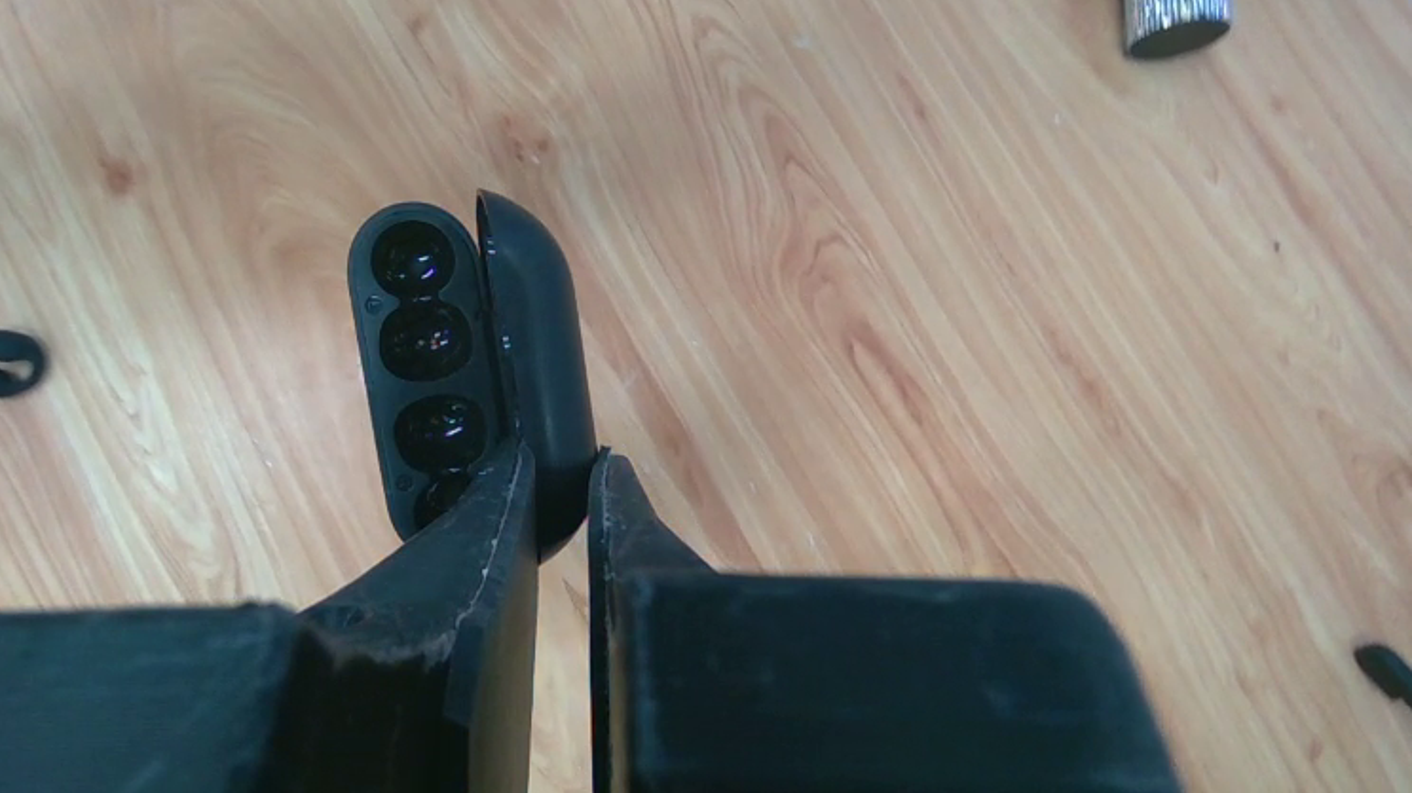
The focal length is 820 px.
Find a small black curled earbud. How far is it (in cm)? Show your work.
Location: (6, 344)
Edge pixels: (10, 331), (10, 395)
Size in pixels = 395 - 331 = 64 px
Physical size ≈ 2.5 cm
Distance from the camera = focal length × physical size / size in pixels = 820 × 2.5 / 64 = 32.0 cm
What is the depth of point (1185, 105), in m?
0.384
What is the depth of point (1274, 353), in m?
0.368
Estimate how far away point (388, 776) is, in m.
0.056
